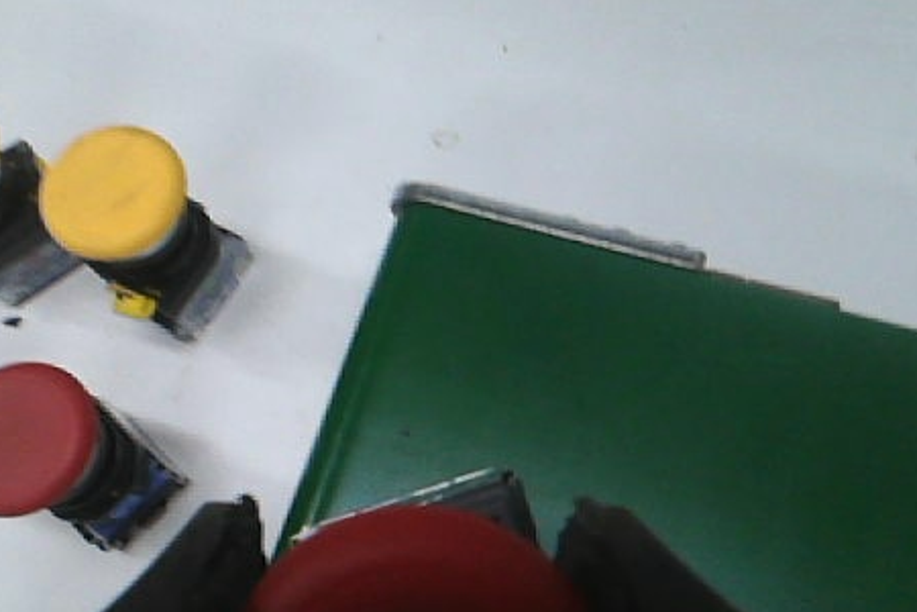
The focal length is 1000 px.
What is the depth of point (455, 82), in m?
0.344
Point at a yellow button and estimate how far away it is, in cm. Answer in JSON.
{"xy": [113, 198], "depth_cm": 25.9}
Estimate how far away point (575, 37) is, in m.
0.346
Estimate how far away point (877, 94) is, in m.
0.330
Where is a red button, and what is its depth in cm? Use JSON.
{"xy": [23, 433], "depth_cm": 24.1}
